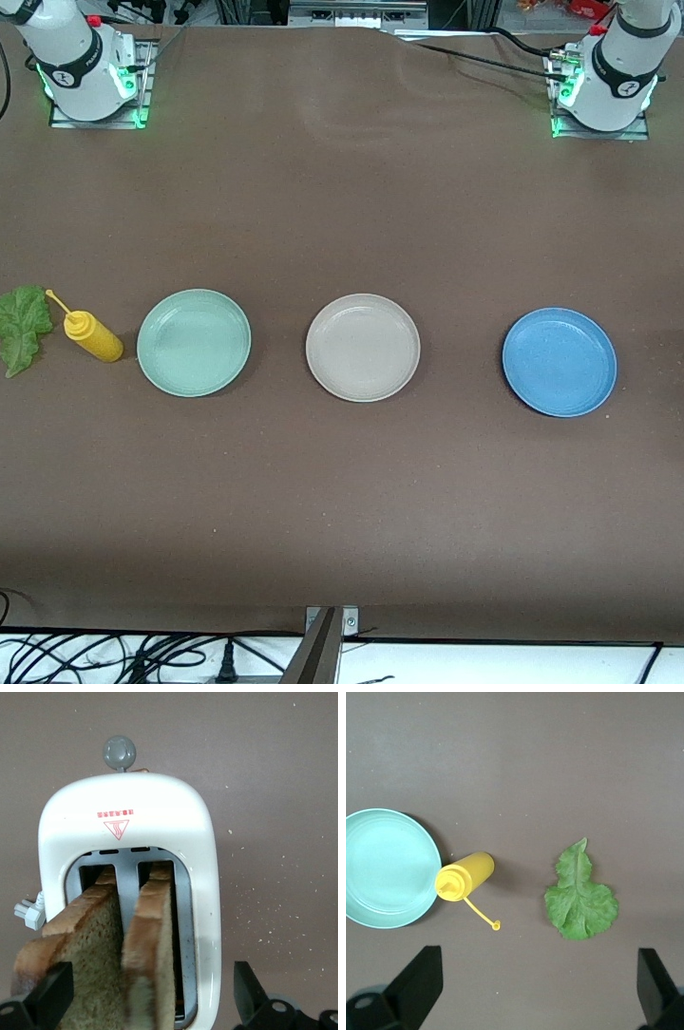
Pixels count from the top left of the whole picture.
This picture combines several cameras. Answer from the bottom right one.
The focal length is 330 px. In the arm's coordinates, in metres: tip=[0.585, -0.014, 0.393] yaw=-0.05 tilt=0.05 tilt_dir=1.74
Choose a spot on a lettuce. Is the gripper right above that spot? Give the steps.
Lettuce: pixel (580, 900)
Going straight down, the gripper lands at: (558, 854)
Gap right in the picture ~ 0.034 m
Gap up in the picture ~ -0.076 m
Picture right, in the arm's axes = (cos(yaw), sin(yaw)) = (cos(-0.05), sin(-0.05)) = (0.999, -0.050)
Picture up, in the arm's axes = (-sin(yaw), cos(yaw)) = (0.050, 0.999)
Move = gap right * picture right + gap up * picture up = 0.034 * (0.999, -0.050) + (-0.076) * (0.050, 0.999) = (0.030, -0.078) m
New position = tip + move = (0.585, -0.014) + (0.030, -0.078) = (0.615, -0.092) m
Length of the move = sqrt(0.030**2 + (-0.078)**2) = 0.084 m
Lined up (within 0.02 m)? 0.084 >= 0.02, so no
